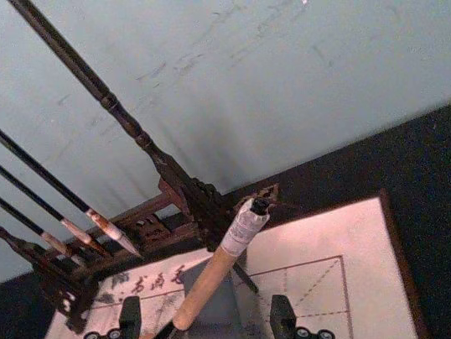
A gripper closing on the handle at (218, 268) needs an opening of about 0.013 metres.
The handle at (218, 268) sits 0.192 metres from the camera.
